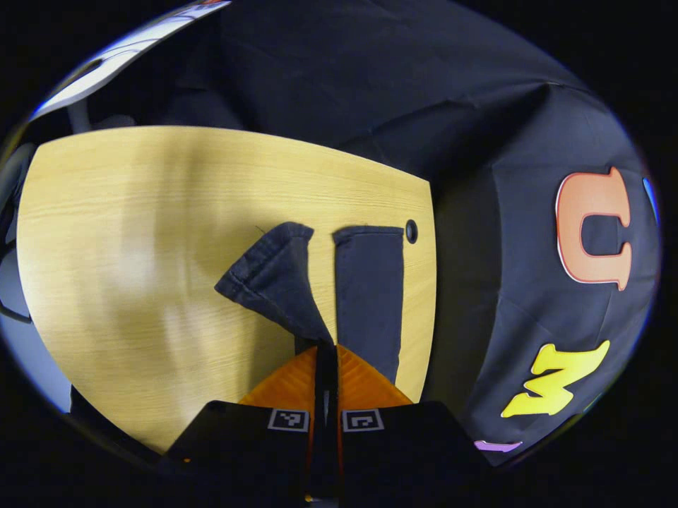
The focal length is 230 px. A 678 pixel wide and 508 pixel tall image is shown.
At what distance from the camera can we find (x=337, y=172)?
0.342 metres

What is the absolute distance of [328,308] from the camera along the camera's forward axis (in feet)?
1.064

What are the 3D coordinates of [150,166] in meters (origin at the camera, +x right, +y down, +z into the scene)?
(-0.199, -0.108, 0.160)

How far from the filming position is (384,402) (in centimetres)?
7.4

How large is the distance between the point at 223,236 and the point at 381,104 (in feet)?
1.866

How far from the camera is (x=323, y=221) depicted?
12.69 inches

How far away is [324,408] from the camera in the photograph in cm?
7.1

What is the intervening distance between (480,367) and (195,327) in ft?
2.250

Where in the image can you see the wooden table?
(128, 268)

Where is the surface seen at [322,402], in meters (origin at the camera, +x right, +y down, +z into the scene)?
(-0.006, 0.070, 0.075)

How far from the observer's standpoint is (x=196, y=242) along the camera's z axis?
204mm

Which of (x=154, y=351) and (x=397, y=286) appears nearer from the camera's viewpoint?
(x=154, y=351)

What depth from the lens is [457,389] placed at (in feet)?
1.716

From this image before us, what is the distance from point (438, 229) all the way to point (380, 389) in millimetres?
584

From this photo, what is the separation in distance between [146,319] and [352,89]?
675 mm

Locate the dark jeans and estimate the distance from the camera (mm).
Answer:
(369, 296), 382 mm

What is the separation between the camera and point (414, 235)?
1.669 feet

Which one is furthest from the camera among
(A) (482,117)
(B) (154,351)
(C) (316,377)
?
(A) (482,117)

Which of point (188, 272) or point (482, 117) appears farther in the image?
point (482, 117)
